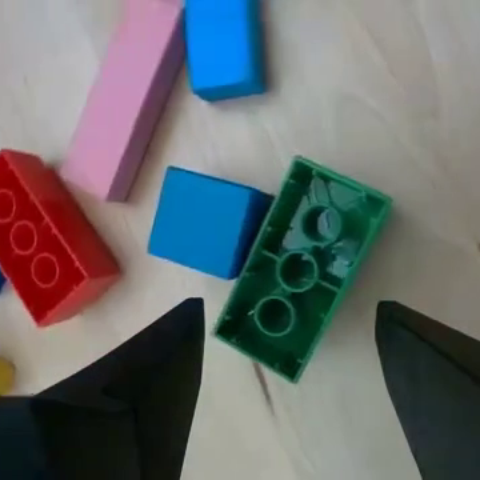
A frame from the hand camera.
Input: If a vertical line is drawn on the image halfway between the upturned green block seen at (302,268) and the blue cube seen at (199,222), is the upturned green block seen at (302,268) to its left or right?
Output: Right
Input: If image x increased to the left instead, would the x of the red block seen at (39,236) minus the x of the upturned green block seen at (302,268) be positive or negative?
Output: Positive
Input: Sliding the red block seen at (39,236) straight sideways out of the frame, which way is the longer trip, left or right?
Output: Right
